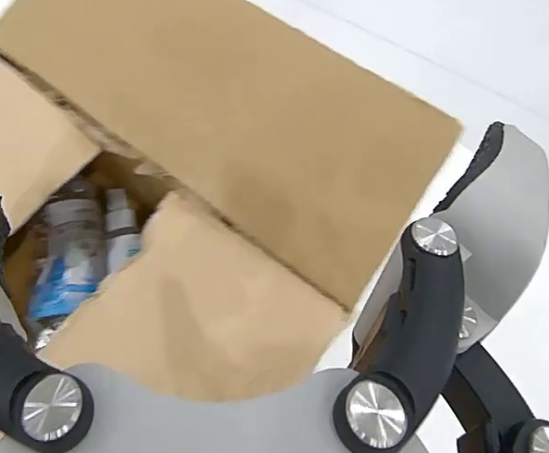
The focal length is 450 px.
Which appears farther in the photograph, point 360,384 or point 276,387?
point 276,387

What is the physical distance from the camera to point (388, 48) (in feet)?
4.219

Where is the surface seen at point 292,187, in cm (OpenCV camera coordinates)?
(0.7, -2.1, 26.4)

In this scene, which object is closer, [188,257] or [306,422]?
[306,422]

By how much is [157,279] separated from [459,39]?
1.352 meters

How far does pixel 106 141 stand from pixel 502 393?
25.5cm

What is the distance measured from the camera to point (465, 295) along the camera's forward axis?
8.1 cm

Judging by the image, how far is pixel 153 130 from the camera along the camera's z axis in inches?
10.61

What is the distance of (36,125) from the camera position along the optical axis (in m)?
0.275

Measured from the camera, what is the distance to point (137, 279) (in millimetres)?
257

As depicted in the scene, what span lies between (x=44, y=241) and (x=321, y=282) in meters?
0.242

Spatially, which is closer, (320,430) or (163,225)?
(320,430)

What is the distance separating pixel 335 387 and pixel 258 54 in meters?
0.242

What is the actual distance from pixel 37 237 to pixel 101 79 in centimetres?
16.4

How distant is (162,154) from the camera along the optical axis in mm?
267

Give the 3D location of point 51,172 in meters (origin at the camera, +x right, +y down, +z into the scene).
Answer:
(-0.144, -0.031, 0.271)

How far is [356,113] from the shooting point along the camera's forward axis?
0.266 metres

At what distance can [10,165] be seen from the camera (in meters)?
0.269

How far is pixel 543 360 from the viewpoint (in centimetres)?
42.0

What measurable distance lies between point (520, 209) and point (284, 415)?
50 mm

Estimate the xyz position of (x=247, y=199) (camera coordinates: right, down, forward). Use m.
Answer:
(-0.019, -0.014, 0.264)
